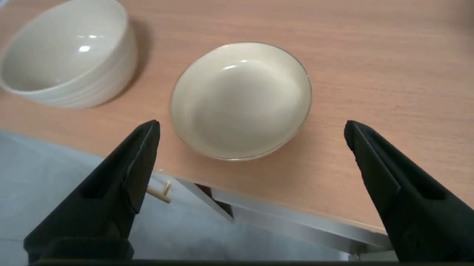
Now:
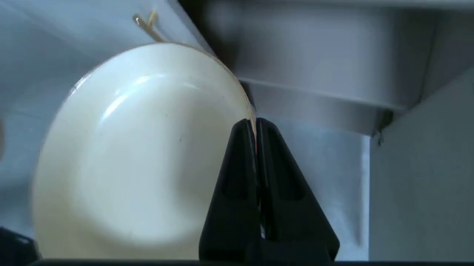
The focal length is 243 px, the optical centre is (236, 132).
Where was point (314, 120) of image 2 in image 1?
[293, 234]
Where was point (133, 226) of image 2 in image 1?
out of view
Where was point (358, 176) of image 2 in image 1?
out of view
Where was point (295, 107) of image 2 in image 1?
[275, 219]
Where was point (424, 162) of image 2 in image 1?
out of view
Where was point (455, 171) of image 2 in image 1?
out of view
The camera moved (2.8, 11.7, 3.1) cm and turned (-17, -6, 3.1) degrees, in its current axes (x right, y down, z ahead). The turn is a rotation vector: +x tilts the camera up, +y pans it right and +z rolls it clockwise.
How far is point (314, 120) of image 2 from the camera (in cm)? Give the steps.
Same point in image 1: (293, 234)
Lens distortion: small
With the camera's turn undone = (293, 234) rotated by (17, 6, -3.1) degrees = (319, 155)
Disparity in y = 155 − 120 = 35 px
Pixels from centre = 155 − 132 = 23 px
Depth = (focal length × move down − pixels from centre × move ahead) ÷ disparity = (243 × 11.7 − 23 × 3.1) ÷ 35 = (2843.1 − 71.3) ÷ 35 = 2771.8 ÷ 35 = 79.2 cm
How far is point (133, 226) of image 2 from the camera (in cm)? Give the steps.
Same point in image 1: out of view, so can't triangulate
Depth by eye ≈ 15.3 cm
